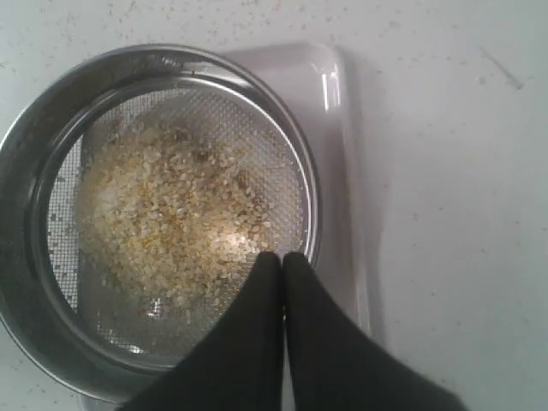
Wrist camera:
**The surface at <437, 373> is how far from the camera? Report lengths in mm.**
246 millimetres

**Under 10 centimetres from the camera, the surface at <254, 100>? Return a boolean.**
False

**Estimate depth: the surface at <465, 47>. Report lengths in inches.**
10.8 inches

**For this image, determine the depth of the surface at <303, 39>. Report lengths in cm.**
29.6 centimetres

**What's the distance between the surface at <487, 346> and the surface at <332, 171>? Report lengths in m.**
0.135 metres

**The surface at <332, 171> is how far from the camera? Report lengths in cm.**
27.4 centimetres

